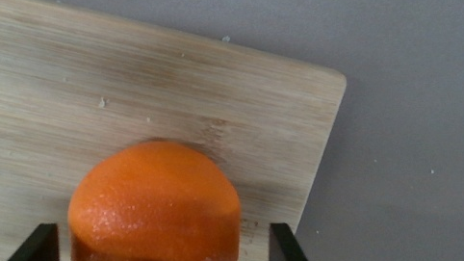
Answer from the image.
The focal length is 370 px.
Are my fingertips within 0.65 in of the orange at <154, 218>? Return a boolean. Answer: false
